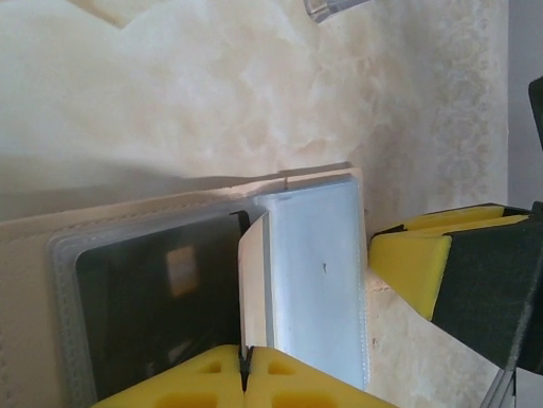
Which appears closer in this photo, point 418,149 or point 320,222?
point 320,222

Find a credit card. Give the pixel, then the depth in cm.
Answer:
[253, 279], 12.6 cm

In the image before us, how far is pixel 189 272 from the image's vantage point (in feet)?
0.362

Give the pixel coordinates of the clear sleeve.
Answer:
(318,267)

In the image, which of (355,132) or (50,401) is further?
(355,132)

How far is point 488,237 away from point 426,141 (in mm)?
133

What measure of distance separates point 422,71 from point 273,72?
168 millimetres

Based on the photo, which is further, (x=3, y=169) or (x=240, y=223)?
(x=240, y=223)

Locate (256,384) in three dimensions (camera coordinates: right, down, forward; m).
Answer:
(-0.003, 0.031, 0.071)

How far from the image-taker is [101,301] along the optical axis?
8.9 cm

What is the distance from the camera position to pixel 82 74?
0.089 m

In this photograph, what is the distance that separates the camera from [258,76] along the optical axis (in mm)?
139

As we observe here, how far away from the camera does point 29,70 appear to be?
0.080 metres

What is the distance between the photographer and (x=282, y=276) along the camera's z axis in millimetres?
141

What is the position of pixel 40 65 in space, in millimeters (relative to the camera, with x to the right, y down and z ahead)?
(-47, -28, 82)

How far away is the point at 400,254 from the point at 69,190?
140mm

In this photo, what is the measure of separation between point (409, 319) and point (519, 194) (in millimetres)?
421

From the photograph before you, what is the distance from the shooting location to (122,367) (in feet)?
0.304

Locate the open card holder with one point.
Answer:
(5, 309)

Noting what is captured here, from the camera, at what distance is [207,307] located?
0.379 ft
